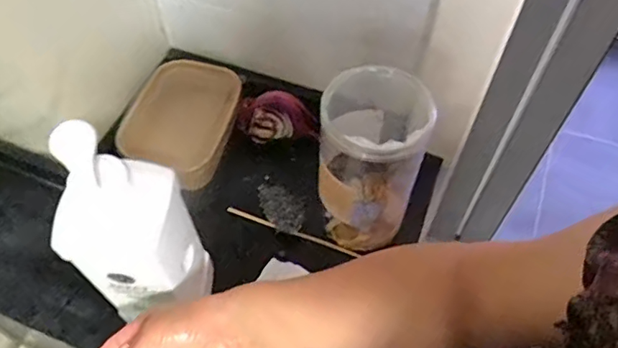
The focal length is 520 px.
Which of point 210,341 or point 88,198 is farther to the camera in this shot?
point 210,341

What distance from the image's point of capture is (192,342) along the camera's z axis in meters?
0.383

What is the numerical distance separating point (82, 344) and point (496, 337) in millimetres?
410

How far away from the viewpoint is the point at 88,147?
0.333 metres

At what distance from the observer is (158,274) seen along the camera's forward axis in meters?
0.420

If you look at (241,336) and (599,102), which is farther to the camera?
(599,102)

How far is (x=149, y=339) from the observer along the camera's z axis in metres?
0.376

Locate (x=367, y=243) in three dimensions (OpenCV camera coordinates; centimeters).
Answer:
(6.5, 7.7, 58.2)

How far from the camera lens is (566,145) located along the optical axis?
58.11 inches

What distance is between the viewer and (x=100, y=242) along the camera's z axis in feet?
1.254

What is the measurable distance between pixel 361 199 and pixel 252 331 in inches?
10.12

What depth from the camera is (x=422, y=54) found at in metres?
0.547

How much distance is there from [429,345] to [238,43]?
17.28 inches

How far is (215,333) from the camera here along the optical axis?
1.279ft

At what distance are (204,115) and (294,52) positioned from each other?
13.5 centimetres

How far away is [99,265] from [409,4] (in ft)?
1.217

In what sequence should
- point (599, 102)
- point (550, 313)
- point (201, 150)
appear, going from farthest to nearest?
point (599, 102) > point (201, 150) > point (550, 313)

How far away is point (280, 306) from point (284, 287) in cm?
1.5

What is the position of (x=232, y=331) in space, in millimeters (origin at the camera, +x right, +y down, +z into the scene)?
(-58, 118, 392)

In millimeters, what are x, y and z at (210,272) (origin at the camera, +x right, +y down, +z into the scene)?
(-101, 101, 535)

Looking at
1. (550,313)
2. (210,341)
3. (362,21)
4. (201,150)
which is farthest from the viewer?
(201,150)

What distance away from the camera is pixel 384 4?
530mm

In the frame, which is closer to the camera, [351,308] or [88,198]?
[88,198]
